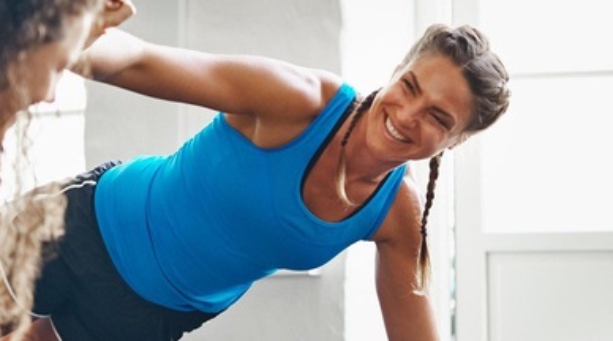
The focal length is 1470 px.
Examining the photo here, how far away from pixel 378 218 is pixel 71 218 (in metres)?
0.53

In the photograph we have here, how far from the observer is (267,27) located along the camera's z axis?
4382 millimetres

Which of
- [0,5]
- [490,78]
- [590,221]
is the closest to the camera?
[0,5]

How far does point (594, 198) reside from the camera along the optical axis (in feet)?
15.3

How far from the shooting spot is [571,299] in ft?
15.1

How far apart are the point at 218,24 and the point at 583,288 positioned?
1.41m

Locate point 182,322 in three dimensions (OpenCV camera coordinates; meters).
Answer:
(-0.22, 0.27, 2.58)

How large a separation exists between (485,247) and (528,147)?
0.36 metres

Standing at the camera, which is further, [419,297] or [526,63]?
[526,63]

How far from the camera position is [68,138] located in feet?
16.7

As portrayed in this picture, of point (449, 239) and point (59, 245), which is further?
point (449, 239)

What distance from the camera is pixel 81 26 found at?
1.67 meters

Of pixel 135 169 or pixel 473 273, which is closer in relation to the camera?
pixel 135 169

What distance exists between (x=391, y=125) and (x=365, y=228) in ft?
0.85

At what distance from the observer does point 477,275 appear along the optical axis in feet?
15.4

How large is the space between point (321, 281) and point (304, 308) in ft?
0.31

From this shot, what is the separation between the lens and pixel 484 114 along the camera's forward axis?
2.37 meters

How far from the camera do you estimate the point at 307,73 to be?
241 cm

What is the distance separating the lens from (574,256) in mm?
4626

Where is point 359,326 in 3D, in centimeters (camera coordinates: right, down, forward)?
(16, 46, 436)

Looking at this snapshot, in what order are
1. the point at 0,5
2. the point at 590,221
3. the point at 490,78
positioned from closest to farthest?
the point at 0,5 → the point at 490,78 → the point at 590,221

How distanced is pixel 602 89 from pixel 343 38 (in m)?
0.93

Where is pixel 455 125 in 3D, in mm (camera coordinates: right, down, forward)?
(238, -72, 2330)
